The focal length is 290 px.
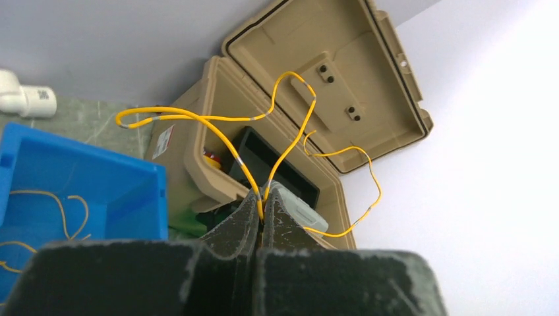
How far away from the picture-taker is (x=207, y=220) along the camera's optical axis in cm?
37.2

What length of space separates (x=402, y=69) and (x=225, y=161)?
366mm

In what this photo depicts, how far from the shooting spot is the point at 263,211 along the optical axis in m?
0.108

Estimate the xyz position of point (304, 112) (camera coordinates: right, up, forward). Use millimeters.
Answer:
(56, 101, 606)

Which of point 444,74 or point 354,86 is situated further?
point 444,74

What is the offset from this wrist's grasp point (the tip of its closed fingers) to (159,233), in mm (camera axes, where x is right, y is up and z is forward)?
(-123, -62, 158)

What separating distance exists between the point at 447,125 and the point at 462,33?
0.659ft

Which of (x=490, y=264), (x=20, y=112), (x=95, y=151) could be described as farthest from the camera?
(x=490, y=264)

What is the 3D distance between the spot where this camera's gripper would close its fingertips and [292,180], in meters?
0.518

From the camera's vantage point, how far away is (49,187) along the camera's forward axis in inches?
12.24

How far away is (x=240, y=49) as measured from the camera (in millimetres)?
485

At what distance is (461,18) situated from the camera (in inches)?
24.24

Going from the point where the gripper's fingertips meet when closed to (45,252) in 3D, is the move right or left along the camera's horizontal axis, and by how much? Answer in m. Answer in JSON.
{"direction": "left", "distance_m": 0.022}

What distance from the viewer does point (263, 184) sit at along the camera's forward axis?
0.610 meters

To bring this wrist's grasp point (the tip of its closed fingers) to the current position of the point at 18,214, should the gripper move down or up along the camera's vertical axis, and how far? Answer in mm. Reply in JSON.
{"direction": "down", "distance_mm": 40}

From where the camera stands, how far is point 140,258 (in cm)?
3.3

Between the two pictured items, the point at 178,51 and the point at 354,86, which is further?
the point at 354,86

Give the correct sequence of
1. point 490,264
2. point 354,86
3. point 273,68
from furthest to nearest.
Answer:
point 490,264 → point 354,86 → point 273,68

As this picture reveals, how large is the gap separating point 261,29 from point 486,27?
1.607ft

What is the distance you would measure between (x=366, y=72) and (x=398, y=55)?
67 millimetres

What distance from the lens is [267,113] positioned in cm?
53.0

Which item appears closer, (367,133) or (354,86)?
(354,86)

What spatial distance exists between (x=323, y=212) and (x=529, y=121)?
1.517ft

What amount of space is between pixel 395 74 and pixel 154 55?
1.379 feet

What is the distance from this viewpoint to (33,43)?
0.309m

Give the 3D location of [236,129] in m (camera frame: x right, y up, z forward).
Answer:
(-0.080, 0.058, 0.547)

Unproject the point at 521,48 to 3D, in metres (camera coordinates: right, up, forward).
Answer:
(0.492, 0.226, 0.571)
